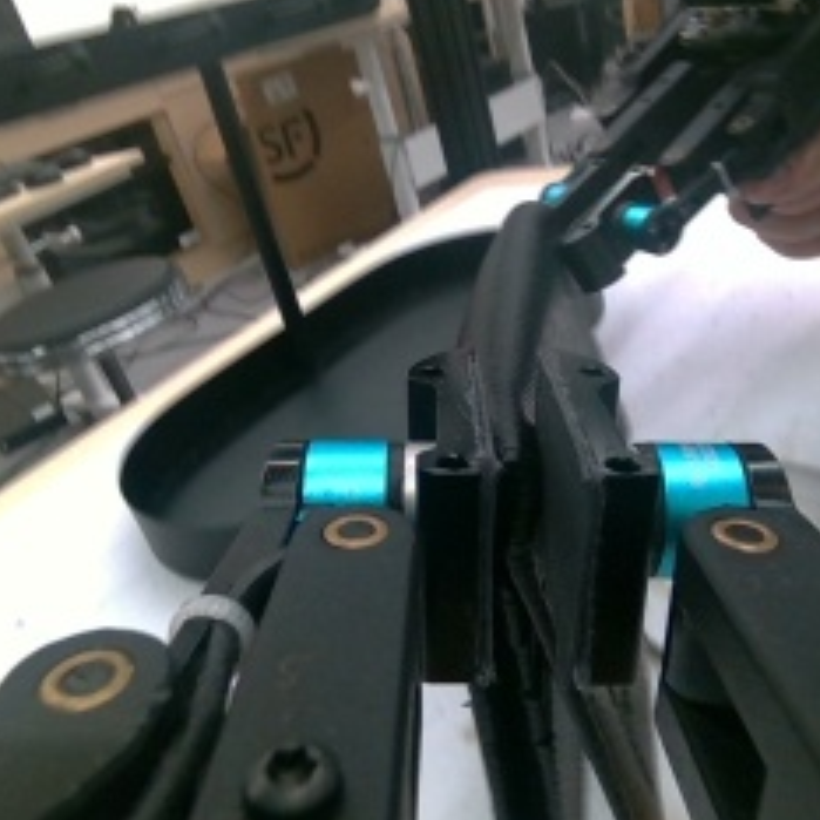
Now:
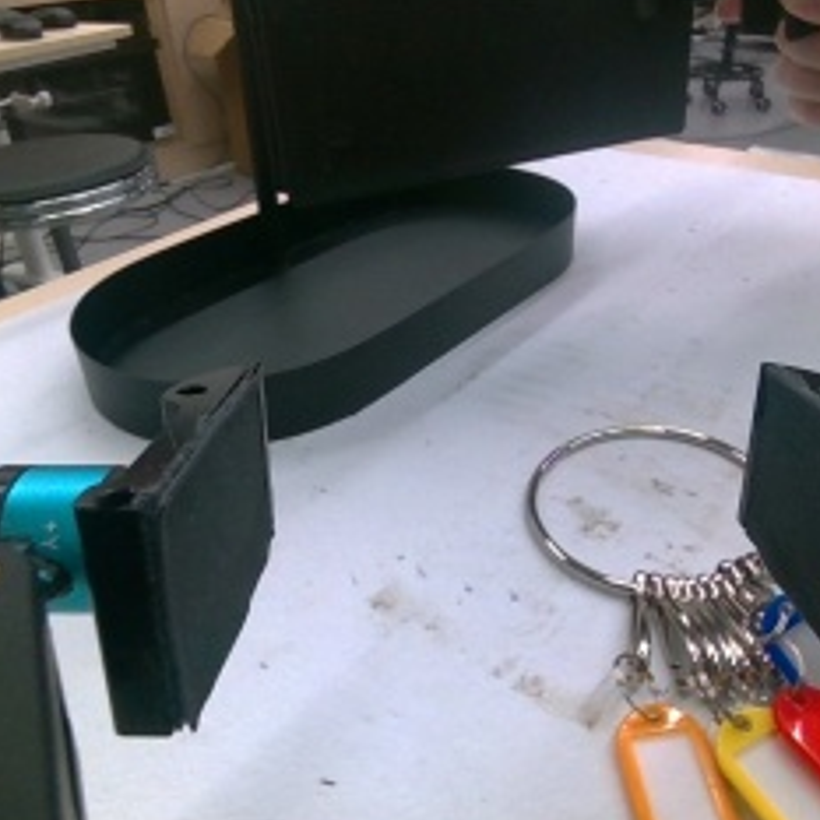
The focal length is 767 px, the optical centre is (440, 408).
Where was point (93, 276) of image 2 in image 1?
[135, 419]
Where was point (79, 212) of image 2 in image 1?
[121, 339]
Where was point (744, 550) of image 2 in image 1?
out of view
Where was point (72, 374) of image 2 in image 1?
[128, 528]
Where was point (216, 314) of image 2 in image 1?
[259, 435]
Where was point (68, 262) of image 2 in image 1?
[119, 388]
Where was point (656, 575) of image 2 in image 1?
hidden
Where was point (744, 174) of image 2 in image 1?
hidden
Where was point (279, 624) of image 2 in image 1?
hidden
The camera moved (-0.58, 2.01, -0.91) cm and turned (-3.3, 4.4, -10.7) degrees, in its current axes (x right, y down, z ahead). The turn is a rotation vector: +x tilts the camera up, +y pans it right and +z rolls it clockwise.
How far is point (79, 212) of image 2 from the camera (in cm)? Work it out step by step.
In image 1: (121, 339)
Lens distortion: small
With the camera's turn undone = (121, 339) rotated by (3.3, -4.4, 10.7) degrees = (70, 225)
Shift in y = 225 - 212 = 13 px
Pixels from centre = 225 - 408 = -183 px
Depth = (focal length * move down - pixels from centre * move ahead) / shift = (767 * 2.01 - (-183) * (-0.91)) / 13 = (1541.67 - 166.53) / 13 = 1375.14 / 13 = 105.8 cm
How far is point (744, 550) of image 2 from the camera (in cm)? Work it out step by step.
In image 1: out of view, so can't triangulate
Depth by eye ≈ 24.1 cm
